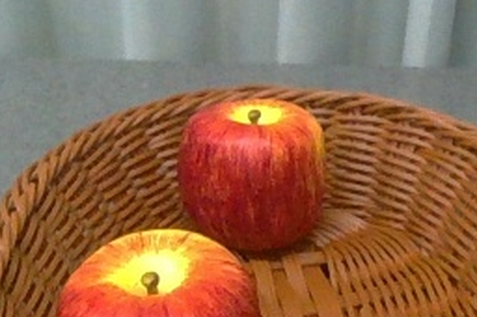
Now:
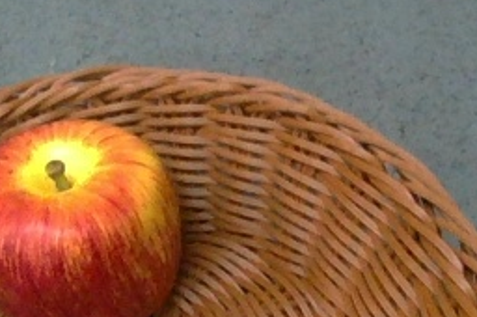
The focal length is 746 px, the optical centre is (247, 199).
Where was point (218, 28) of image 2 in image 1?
hidden
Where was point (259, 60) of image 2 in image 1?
hidden
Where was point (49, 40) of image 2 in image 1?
hidden
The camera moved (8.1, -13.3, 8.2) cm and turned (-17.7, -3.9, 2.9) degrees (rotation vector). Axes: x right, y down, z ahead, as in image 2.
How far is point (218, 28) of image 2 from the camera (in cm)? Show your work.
Match in image 1: hidden, so can't triangulate
Estimated depth: about 41.1 cm
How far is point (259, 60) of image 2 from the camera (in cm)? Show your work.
Match in image 1: hidden, so can't triangulate
Estimated depth: about 38.9 cm
